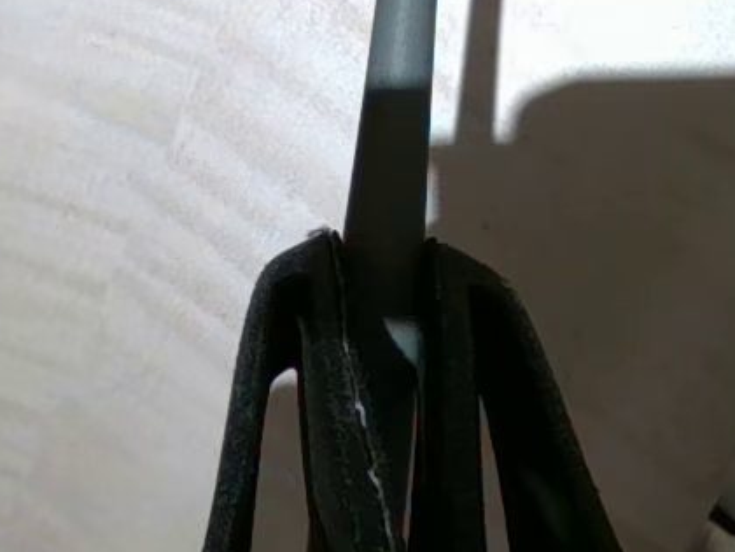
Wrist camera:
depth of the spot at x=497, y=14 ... 21.5 centimeters.
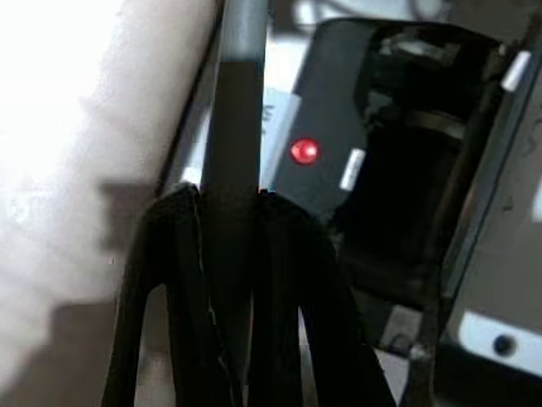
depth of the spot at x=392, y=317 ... 87.4 centimeters.
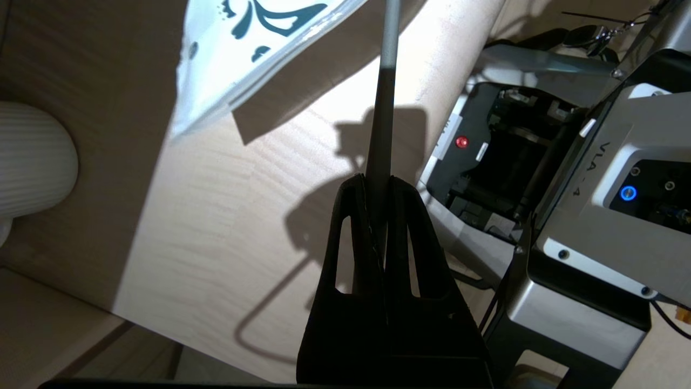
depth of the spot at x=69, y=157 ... 28.2 centimeters.
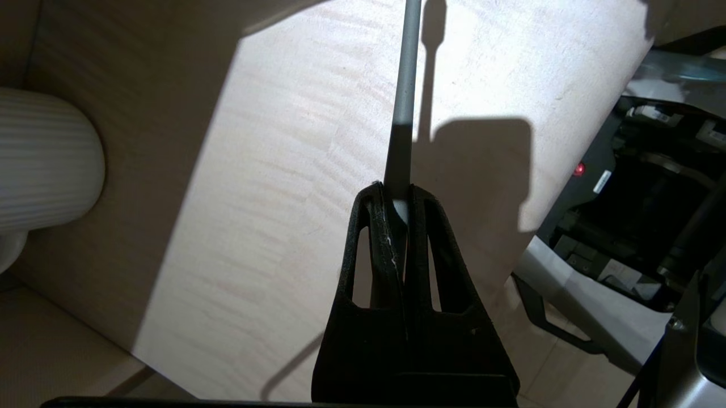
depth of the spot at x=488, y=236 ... 20.4 centimeters.
